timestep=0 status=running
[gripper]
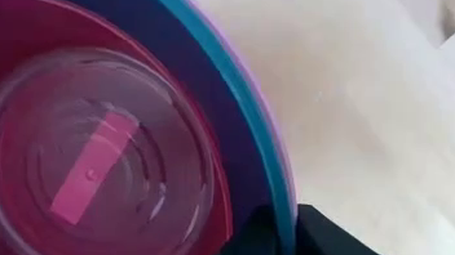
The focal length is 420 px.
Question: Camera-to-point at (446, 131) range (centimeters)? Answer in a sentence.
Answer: Along the camera's viewing axis, the point at (446, 131) is 18.9 centimeters out.

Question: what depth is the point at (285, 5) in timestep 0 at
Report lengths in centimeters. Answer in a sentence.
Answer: Looking through the camera, the point at (285, 5) in timestep 0 is about 19.5 centimeters away.

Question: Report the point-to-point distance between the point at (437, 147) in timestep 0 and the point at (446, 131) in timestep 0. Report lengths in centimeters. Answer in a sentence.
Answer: The distance of the point at (437, 147) in timestep 0 from the point at (446, 131) in timestep 0 is about 0.9 centimeters.

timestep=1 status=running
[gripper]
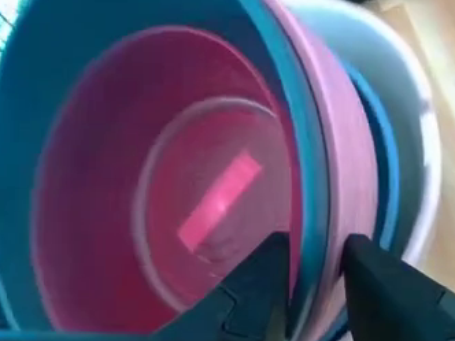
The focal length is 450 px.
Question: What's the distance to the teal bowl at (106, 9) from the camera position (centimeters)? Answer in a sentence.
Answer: In camera coordinates, the teal bowl at (106, 9) has a depth of 16.5 centimeters.

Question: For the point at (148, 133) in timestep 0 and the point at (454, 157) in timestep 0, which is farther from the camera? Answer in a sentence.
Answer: Between the point at (148, 133) in timestep 0 and the point at (454, 157) in timestep 0, the greater distance from the camera belongs to the point at (454, 157) in timestep 0.

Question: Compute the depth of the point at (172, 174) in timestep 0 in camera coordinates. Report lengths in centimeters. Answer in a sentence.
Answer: The point at (172, 174) in timestep 0 appears at a camera distance of 14.7 centimeters.

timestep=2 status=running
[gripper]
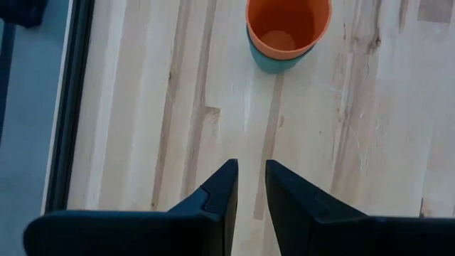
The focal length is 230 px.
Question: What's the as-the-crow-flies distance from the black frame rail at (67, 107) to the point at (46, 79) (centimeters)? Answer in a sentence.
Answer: The black frame rail at (67, 107) and the point at (46, 79) are 121.4 centimeters apart.

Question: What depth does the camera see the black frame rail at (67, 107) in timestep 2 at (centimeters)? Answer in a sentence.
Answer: The black frame rail at (67, 107) in timestep 2 sits 36.3 centimeters from the camera.

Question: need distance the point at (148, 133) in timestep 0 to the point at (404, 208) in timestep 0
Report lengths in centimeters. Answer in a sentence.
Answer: From the point at (148, 133) in timestep 0 to the point at (404, 208) in timestep 0 it is 12.9 centimeters.

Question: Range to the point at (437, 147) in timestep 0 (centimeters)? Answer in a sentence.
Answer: The distance between the lens and the point at (437, 147) in timestep 0 is 19.1 centimeters.

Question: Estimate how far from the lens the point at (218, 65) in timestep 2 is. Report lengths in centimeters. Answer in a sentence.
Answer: The point at (218, 65) in timestep 2 is at a depth of 35.4 centimeters.

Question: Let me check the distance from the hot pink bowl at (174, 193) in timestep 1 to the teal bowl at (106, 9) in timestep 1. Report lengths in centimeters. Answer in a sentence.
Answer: The hot pink bowl at (174, 193) in timestep 1 and the teal bowl at (106, 9) in timestep 1 are 7.8 centimeters apart.

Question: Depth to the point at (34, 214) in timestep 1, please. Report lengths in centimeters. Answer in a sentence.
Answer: From the lens, the point at (34, 214) in timestep 1 is about 19.2 centimeters away.

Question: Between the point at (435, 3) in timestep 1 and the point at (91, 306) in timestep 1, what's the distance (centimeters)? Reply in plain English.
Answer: Straight-line distance, the point at (435, 3) in timestep 1 to the point at (91, 306) in timestep 1: 25.9 centimeters.

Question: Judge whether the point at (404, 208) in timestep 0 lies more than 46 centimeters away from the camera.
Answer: No.

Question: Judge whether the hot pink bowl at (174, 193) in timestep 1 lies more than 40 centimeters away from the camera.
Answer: No.

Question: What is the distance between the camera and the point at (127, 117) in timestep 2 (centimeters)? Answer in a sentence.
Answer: From where the picture was taken, the point at (127, 117) in timestep 2 is about 36.8 centimeters away.

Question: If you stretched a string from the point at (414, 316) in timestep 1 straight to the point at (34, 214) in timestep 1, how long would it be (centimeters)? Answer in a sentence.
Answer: The straight-line distance between the point at (414, 316) in timestep 1 and the point at (34, 214) in timestep 1 is 16.8 centimeters.

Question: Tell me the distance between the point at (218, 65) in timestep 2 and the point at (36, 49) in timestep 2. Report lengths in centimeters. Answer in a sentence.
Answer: The segment joining the point at (218, 65) in timestep 2 and the point at (36, 49) in timestep 2 has a length of 144.8 centimeters.

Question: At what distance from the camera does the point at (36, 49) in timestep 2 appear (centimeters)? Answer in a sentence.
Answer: Relative to the camera, the point at (36, 49) in timestep 2 sits at a depth of 127.3 centimeters.

